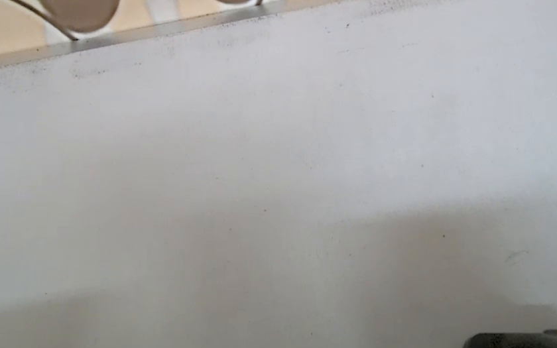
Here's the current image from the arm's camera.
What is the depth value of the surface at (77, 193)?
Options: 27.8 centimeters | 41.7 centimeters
27.8 centimeters
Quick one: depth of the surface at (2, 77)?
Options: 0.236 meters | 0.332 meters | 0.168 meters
0.332 meters
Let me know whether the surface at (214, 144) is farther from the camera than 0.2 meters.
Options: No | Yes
Yes
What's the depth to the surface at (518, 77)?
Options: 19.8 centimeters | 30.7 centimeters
30.7 centimeters
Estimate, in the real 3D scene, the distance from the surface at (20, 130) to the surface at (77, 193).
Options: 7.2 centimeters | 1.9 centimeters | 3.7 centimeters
7.2 centimeters
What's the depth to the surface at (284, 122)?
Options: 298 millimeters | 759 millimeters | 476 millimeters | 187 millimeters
298 millimeters
